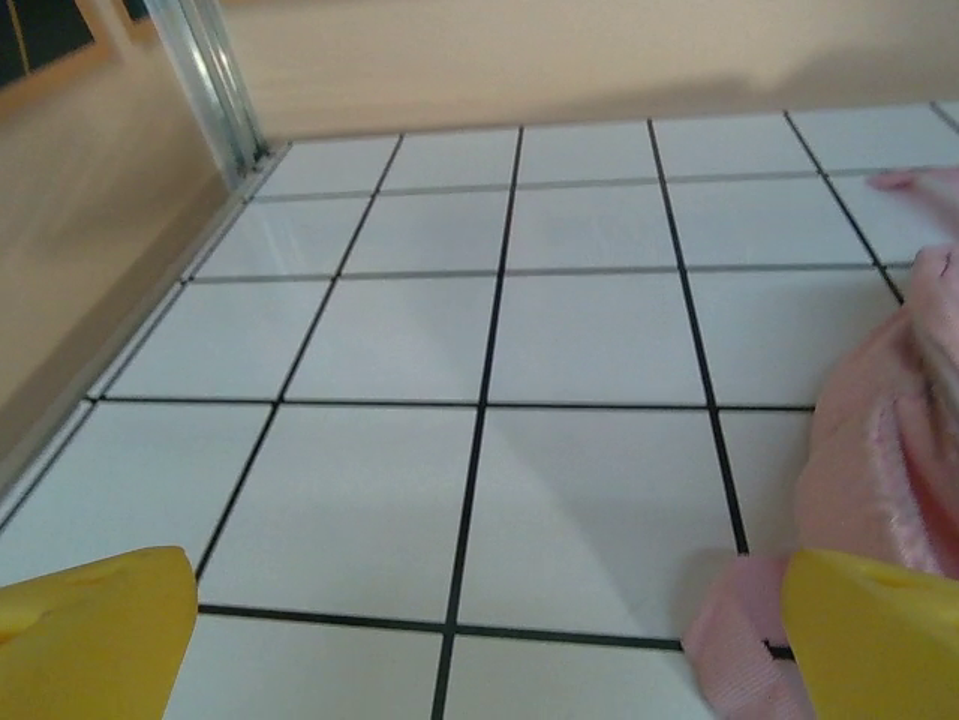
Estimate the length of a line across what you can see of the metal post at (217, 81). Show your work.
True span ≈ 5.0 cm
Edge pixels: (187, 95), (239, 72)
Apparent span = √((239 − 187)² + (95 − 72)²) = 57 px
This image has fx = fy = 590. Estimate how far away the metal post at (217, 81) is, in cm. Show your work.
Depth = focal length × true span ÷ apparent span = 590 × 5.0 ÷ 57 = 51.8 cm
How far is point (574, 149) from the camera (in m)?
0.441
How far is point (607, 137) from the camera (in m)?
0.449
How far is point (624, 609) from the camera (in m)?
0.196
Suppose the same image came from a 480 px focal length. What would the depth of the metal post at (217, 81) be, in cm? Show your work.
Depth = focal length × true span ÷ apparent span = 480 × 5.0 ÷ 57 = 42.1 cm
